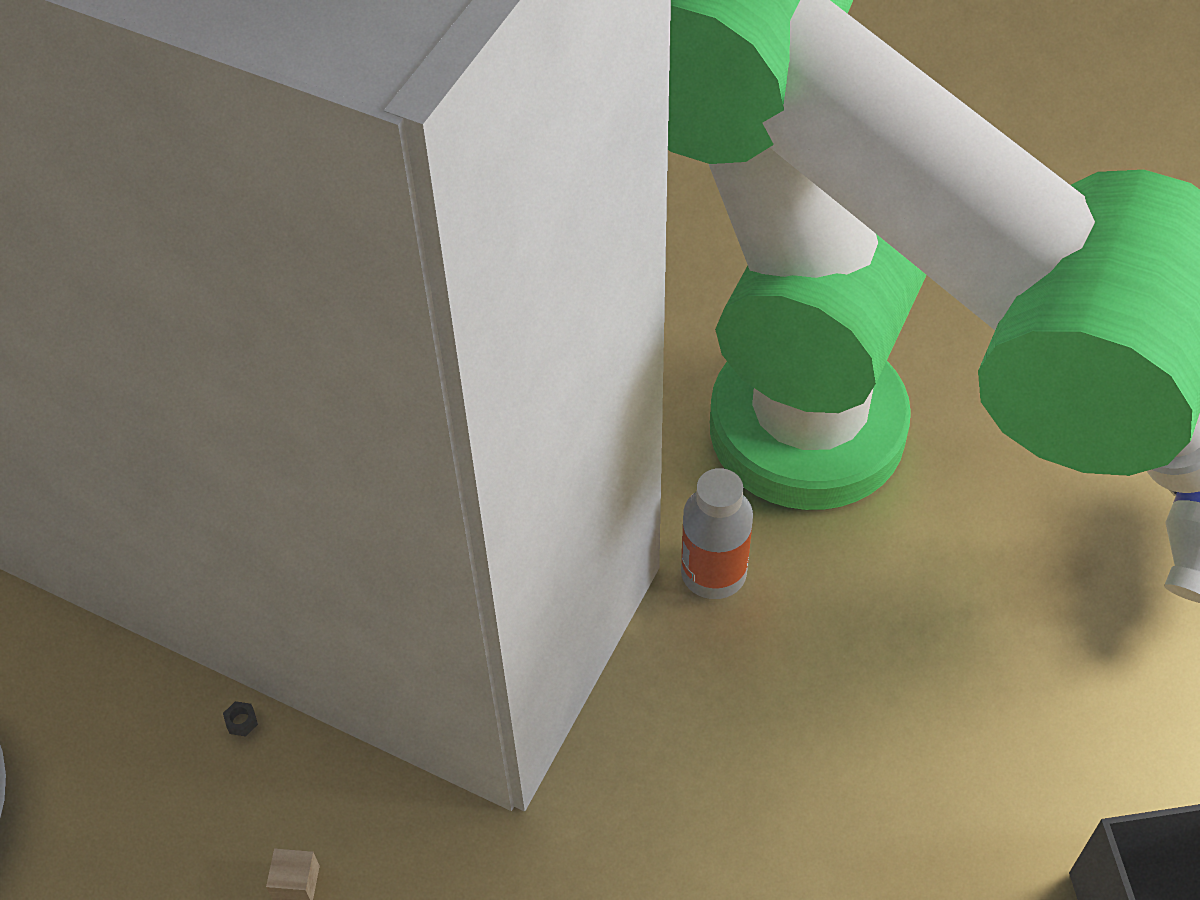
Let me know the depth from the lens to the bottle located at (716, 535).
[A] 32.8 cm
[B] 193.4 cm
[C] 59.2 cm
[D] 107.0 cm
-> D
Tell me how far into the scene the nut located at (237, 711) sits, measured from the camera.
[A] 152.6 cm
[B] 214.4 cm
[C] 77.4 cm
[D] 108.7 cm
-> D
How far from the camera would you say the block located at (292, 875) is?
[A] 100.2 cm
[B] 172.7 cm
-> A
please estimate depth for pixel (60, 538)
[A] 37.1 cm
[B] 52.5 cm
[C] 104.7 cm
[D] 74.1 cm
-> C
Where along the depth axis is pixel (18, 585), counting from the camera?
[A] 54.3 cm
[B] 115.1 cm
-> B
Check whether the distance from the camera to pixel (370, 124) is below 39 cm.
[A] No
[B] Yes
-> A
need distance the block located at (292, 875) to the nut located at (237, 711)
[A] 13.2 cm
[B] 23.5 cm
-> A
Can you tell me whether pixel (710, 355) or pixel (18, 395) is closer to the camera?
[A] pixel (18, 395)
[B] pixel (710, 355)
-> A
